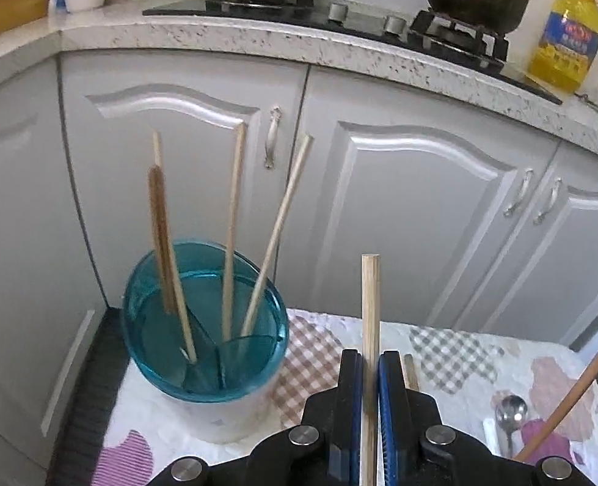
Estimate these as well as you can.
Operator: Range to the teal-rimmed utensil cup seen at [204, 326] (cm)?
Robot: ~30.4 centimetres.
Operator: how far away is the spot at [212, 315] from the camera in this shot
[cm]
Robot: ~30.5 centimetres.
Operator: Please report the distance between the lens and the spot at [488, 23]. [cm]
Robot: ~60.5 centimetres.
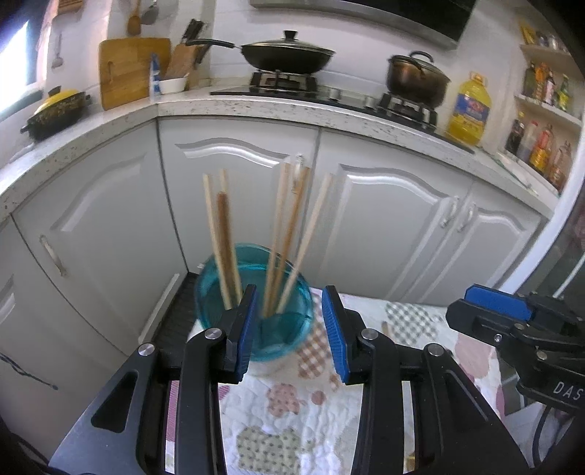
Operator: Range to the speckled countertop seen at [256, 110] (cm)?
Robot: ~43.4 centimetres.
Operator: how far away is the lidded wok seen at [289, 55] from the camera in this shot
[cm]
Robot: ~50.4 centimetres.
Operator: Please report the distance between the lens and the chopsticks seen at [289, 234]. [cm]
Robot: ~23.9 centimetres.
